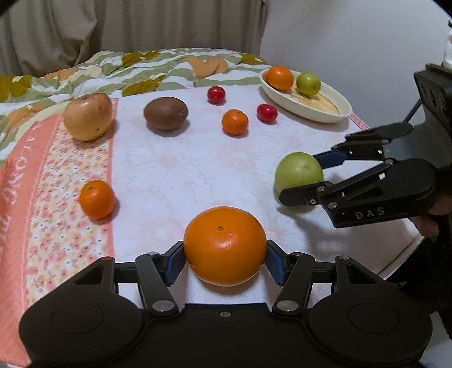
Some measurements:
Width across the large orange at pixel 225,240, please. roughly 5.4 cm
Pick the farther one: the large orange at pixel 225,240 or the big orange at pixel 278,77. the big orange
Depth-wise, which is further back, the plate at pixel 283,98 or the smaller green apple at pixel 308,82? the smaller green apple
